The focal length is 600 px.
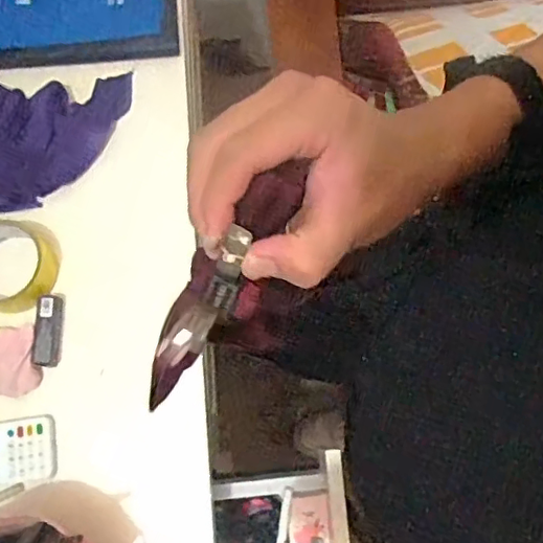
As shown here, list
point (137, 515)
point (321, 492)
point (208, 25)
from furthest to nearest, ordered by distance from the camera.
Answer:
point (208, 25)
point (321, 492)
point (137, 515)

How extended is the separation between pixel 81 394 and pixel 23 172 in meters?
0.23

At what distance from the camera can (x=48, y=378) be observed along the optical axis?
0.58 metres

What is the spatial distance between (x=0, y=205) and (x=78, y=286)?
11.1 centimetres

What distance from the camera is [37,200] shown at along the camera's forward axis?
0.62m

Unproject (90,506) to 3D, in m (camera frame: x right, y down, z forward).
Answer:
(-0.164, 0.214, 0.546)

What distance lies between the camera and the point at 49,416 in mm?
566

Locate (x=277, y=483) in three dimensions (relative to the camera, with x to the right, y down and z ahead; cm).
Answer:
(0.7, 22.2, 62.0)

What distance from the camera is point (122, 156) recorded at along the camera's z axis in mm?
655

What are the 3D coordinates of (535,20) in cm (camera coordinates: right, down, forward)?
(32.1, -30.5, 72.9)

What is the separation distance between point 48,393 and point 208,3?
868mm

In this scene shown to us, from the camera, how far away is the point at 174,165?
2.200 feet

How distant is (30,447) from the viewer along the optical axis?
55.1 centimetres

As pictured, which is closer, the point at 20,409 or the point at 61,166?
the point at 20,409

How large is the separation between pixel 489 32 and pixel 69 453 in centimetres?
66.7

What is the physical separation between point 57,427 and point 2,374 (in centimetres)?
7.4

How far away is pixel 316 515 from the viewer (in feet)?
2.02

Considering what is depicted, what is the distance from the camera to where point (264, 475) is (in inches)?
24.38

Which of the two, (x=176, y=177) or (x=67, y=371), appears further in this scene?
(x=176, y=177)

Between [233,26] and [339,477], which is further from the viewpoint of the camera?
[233,26]

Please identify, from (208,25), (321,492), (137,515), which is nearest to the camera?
(137,515)

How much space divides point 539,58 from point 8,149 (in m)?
0.49

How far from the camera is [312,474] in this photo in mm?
622
